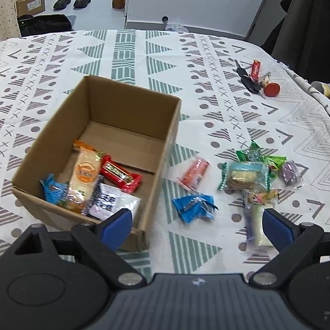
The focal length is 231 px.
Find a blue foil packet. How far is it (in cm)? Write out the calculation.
Location: (194, 207)
Opposite edges: (177, 211), (215, 205)
Apparent size = sqrt((215 - 177)^2 + (211 - 205)^2) = 38 px
True size ≈ 5.5 cm
Distance from the camera = focal length * true size / apparent size = 231 * 5.5 / 38 = 33.4 cm
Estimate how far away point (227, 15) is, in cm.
146.5
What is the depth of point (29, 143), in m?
0.314
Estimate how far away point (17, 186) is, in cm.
19.1
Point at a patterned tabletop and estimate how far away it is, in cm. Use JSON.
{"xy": [231, 80], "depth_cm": 54.3}
